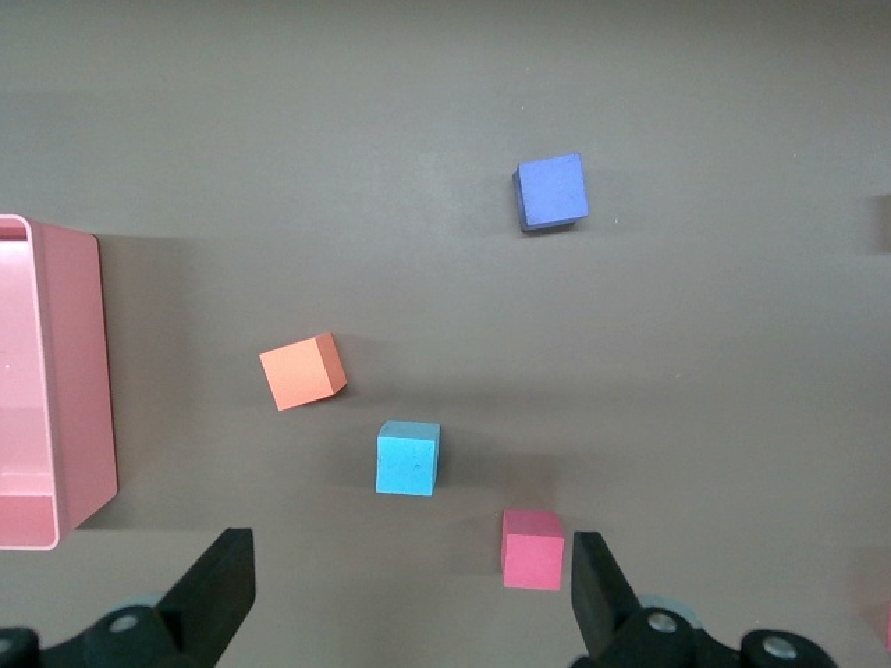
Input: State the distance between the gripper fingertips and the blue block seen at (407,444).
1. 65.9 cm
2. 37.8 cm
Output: 2. 37.8 cm
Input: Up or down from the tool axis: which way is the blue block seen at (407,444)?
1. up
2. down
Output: 2. down
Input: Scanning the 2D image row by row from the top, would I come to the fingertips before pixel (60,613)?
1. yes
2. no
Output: 1. yes
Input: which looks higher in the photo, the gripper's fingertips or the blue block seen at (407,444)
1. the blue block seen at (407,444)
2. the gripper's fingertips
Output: 1. the blue block seen at (407,444)
